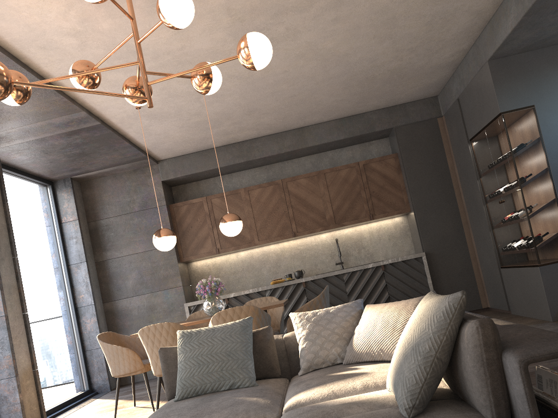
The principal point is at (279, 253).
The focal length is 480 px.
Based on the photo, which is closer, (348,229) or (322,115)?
(322,115)

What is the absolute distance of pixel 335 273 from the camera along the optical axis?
21.6 ft

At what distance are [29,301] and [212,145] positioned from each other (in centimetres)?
310

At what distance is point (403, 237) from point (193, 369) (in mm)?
4898

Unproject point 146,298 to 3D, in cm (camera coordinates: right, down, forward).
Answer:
(-190, 65, 689)

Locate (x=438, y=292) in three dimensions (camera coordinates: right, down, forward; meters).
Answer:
(2.18, 0.53, 6.57)

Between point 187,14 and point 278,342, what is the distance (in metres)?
2.05

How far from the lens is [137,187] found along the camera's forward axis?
22.9 feet

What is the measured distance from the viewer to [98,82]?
3.06 m

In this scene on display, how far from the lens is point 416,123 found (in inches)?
264

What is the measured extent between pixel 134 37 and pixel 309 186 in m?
4.44

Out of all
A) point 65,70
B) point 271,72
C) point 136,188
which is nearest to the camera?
point 65,70

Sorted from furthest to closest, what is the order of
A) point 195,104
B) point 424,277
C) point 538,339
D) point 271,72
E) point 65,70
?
point 424,277, point 195,104, point 271,72, point 65,70, point 538,339

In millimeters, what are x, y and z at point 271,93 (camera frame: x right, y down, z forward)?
(-89, -1794, 5417)

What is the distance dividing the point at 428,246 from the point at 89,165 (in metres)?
4.69

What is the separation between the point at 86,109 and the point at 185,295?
118 inches

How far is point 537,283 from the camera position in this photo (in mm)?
4974

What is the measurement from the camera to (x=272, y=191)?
6973mm

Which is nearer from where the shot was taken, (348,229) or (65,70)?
(65,70)

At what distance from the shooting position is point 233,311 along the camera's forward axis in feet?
13.1

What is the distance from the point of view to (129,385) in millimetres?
6691

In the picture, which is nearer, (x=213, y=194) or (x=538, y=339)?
(x=538, y=339)

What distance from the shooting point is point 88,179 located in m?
6.98
